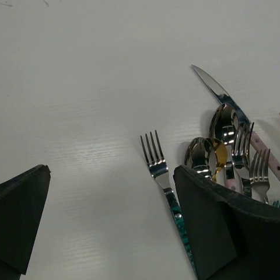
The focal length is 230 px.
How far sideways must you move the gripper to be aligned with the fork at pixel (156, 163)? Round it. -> Right 5 centimetres
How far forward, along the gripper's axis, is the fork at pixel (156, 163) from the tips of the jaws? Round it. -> About 8 centimetres
